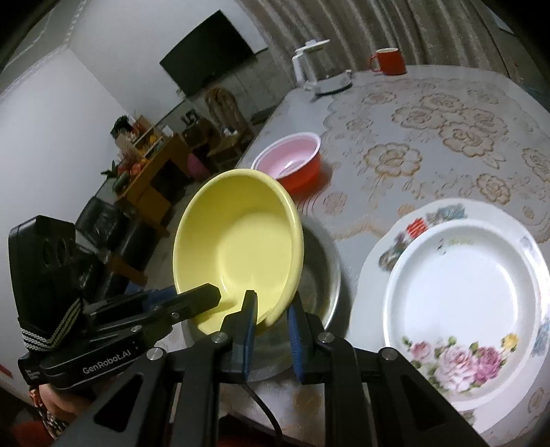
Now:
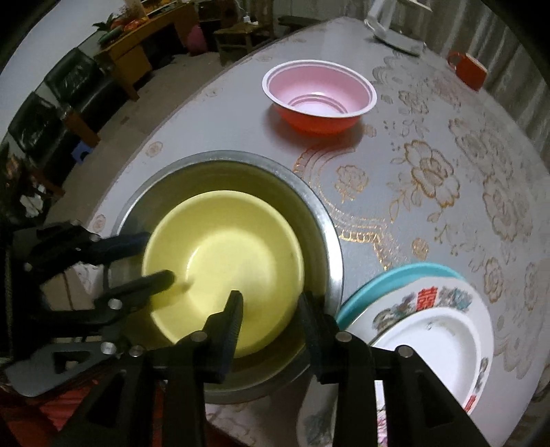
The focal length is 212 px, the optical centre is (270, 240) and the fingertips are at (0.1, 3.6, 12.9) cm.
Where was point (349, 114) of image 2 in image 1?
[308, 159]
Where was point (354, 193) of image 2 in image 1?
[340, 208]
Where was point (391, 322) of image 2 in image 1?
[396, 260]
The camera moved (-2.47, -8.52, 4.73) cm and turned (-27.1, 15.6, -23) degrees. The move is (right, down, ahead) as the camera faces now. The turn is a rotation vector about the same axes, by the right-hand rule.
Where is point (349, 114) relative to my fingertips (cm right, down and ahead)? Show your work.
In image 1: (308, 159)
Lens distortion: too large to triangulate
Estimated depth ≈ 14.7 cm
Right of the camera ≈ 6.7 cm
Down from the camera ≈ -10.7 cm
From the fingertips = (right, down, depth) - fingertips = (6.7, -10.7, 14.7) - (0.1, 3.6, 12.9) = (6.6, -14.3, 1.8) cm
Would the fingertips close on that exact spot? no
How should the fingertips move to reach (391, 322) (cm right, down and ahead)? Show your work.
In image 1: (396, 260)
Lens distortion: noticeable, but triangulation still works here
Corrected for the turn = (396, 260) rotated by (27.1, -15.6, 23) degrees = (333, 196)
Shift in y = 196 - 322 = -126 px
Pixels from centre = 196 - 240 = -44 px
Depth = (focal length · move down - pixels from centre · move ahead) / shift = (212 · (-8.52) - (-44) · 4.73) / (-126) = (-1806.24 - (-208.12)) / (-126) = -1598.12 / (-126) = 12.7 cm
Right of the camera ≈ 8.8 cm
Down from the camera ≈ 6.0 cm
From the fingertips = (right, down, depth) - fingertips = (8.8, 6.0, 12.7) - (0.1, 3.6, 12.9) = (8.7, 2.4, -0.2) cm
Would the fingertips close on that exact spot? no
